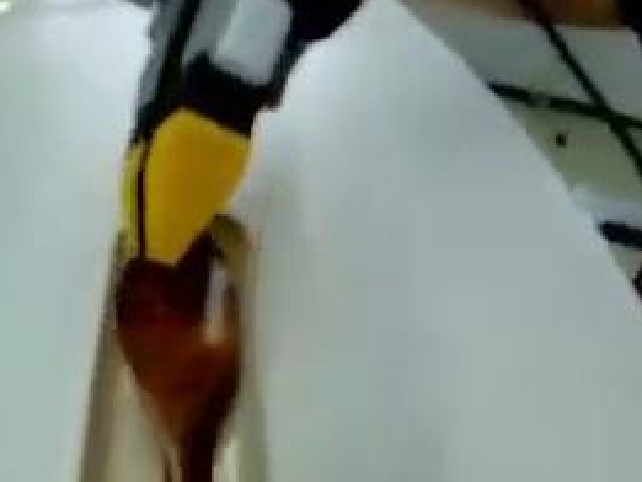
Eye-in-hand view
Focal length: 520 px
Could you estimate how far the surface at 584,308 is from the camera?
0.222 meters
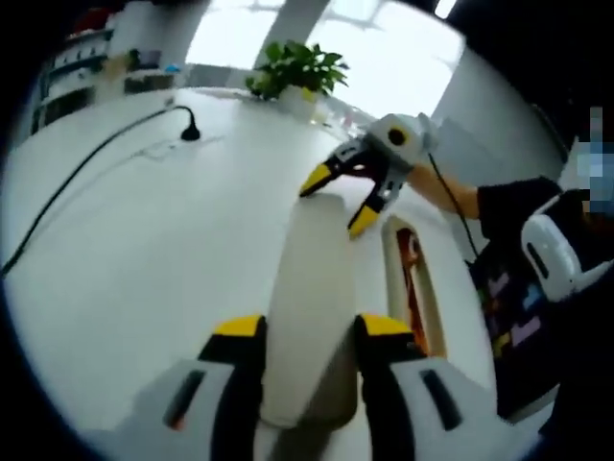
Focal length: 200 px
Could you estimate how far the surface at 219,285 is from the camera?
0.126 meters
